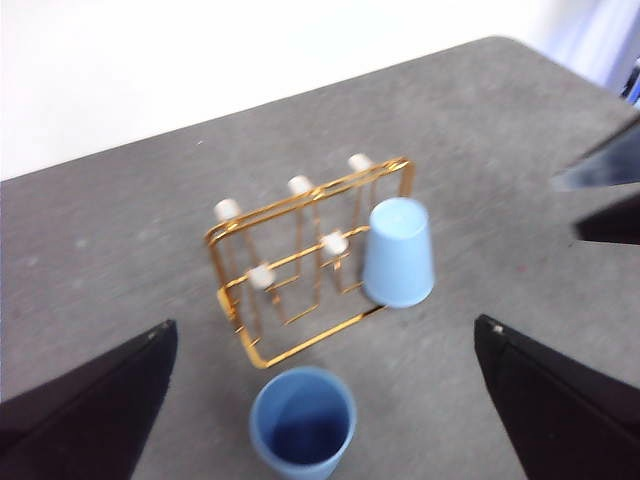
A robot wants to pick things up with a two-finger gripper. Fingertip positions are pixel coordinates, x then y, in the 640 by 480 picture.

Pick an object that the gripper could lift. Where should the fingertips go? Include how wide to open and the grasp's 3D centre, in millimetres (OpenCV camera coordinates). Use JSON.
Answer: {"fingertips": [[358, 235], [436, 250]], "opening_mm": 83, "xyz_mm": [74, 2, 483]}

